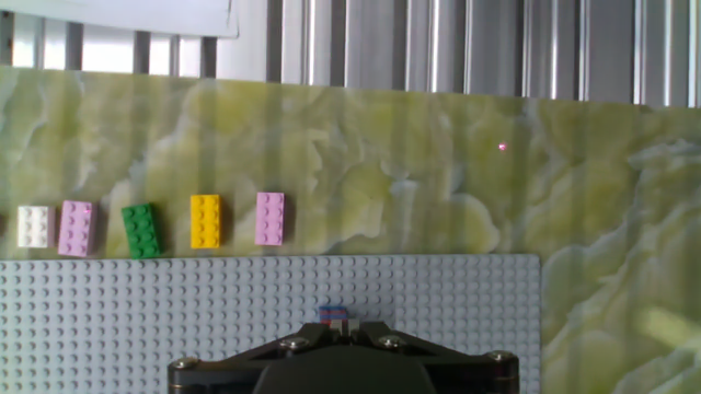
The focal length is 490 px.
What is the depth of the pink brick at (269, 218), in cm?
29.2
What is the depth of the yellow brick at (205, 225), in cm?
29.2
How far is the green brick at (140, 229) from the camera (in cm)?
29.2
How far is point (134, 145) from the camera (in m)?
0.299
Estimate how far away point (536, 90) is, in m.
0.323
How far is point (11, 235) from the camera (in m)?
0.293
